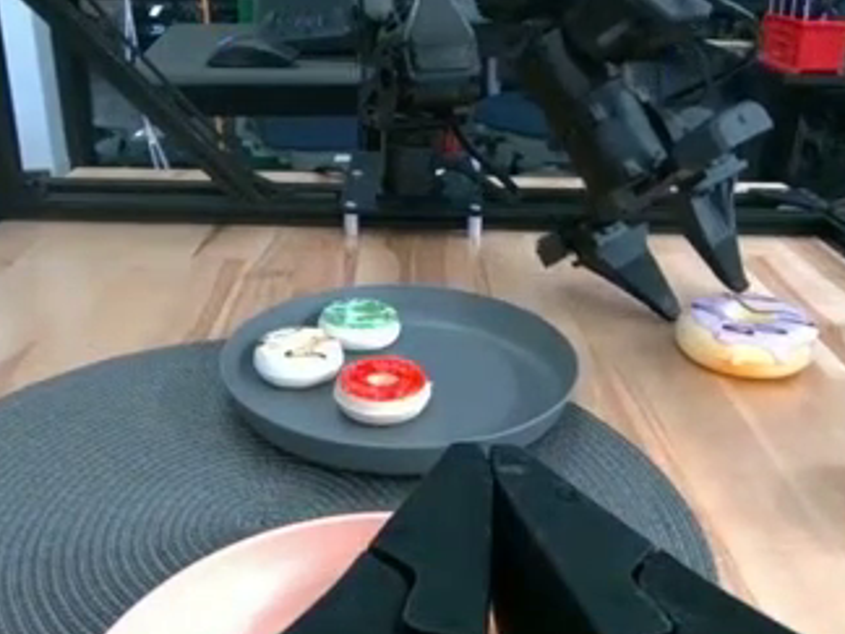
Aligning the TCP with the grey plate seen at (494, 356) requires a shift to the right.
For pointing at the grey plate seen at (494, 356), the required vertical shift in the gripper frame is down.
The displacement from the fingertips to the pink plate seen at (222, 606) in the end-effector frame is 8 cm left, 13 cm down and 14 cm forward.
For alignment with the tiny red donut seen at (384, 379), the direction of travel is left.
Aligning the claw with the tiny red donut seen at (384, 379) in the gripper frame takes 2 cm left and 12 cm down.
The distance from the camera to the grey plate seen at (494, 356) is 51 cm.
